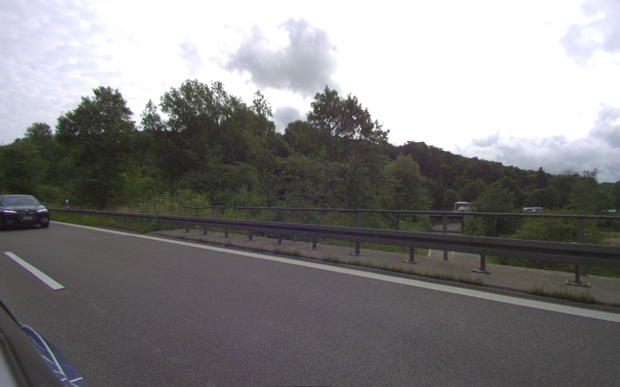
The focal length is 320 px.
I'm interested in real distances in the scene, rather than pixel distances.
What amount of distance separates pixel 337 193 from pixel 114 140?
22632mm

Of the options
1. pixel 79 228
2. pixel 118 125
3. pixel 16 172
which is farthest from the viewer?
pixel 16 172

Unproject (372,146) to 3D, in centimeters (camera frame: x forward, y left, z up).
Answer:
(3589, -746, 500)

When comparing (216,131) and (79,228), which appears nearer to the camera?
(79,228)

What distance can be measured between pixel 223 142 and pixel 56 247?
88.7 ft

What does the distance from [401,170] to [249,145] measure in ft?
86.7

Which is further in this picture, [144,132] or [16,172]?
[16,172]

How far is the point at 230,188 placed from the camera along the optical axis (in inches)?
1059

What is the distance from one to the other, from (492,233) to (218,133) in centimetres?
5481

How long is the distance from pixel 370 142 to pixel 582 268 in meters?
32.8

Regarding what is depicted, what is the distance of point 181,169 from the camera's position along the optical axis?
37412mm

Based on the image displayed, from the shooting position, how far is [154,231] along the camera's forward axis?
43.8ft

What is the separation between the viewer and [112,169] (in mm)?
30915

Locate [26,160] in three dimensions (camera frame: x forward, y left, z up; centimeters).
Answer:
(4702, 4062, 459)

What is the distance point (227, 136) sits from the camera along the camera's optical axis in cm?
3655

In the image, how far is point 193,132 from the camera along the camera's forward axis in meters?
37.0

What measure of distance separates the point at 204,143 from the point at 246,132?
26.8 feet

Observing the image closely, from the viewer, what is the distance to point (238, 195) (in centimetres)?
2540

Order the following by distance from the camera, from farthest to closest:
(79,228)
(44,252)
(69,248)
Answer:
(79,228) → (69,248) → (44,252)

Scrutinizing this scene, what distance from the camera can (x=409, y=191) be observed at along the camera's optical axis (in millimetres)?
49658

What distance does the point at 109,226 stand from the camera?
17747 mm

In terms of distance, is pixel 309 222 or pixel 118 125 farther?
pixel 118 125

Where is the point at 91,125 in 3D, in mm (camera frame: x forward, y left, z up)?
(30126, 19994, 6055)
